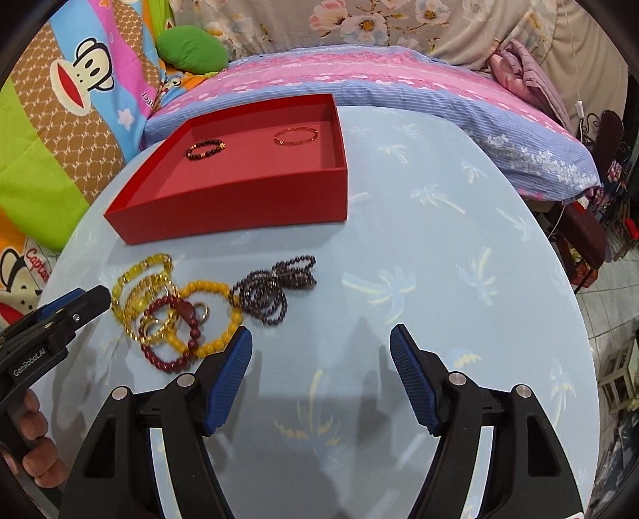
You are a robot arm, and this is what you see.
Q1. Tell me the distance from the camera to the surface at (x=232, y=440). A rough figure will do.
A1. 112 millimetres, roughly.

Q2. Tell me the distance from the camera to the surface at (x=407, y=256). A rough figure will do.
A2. 176 millimetres, roughly.

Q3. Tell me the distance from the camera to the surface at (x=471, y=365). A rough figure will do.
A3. 125 millimetres, roughly.

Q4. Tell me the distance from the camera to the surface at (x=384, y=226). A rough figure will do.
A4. 195 millimetres, roughly.

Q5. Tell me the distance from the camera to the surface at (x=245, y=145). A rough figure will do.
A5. 305 millimetres, roughly.

